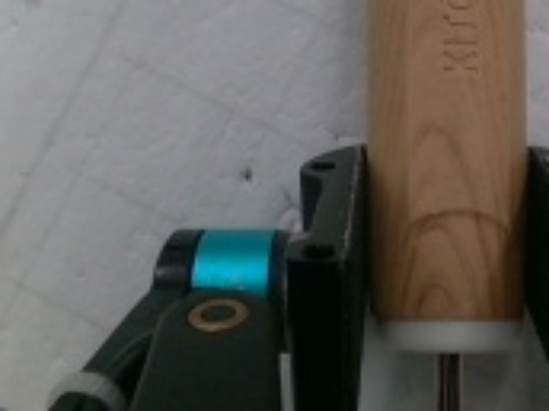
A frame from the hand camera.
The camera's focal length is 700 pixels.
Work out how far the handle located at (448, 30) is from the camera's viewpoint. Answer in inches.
Its depth is about 3.2 inches.

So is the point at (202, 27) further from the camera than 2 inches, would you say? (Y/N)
Y

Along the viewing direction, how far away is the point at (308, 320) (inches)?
Somewhere near 2.8 inches.

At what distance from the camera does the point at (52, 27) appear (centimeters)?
Estimated at 11.9 centimeters.

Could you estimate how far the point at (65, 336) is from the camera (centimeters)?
11.5 centimeters from the camera.

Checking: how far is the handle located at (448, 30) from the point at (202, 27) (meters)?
Roughly 0.048 meters in a straight line.

